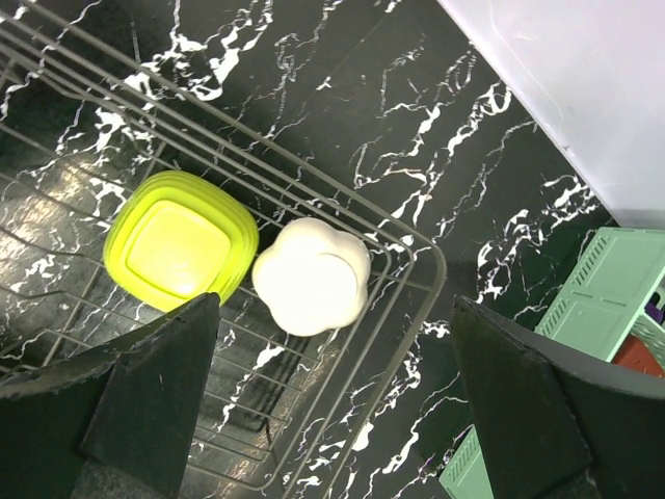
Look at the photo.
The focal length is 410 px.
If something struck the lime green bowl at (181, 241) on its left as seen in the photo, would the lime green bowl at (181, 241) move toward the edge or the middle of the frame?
The middle
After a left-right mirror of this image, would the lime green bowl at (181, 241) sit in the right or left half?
Right
